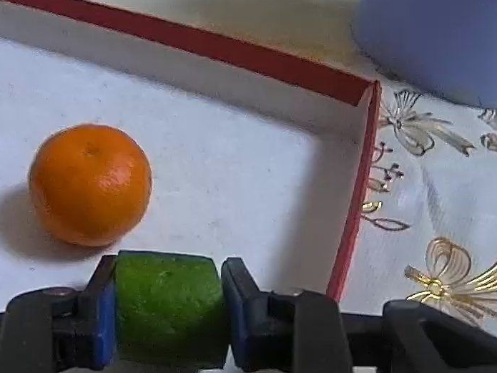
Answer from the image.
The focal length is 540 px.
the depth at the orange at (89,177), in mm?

It's roughly 172 mm from the lens.

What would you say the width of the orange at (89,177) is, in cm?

Around 4.2 cm, I'd say.

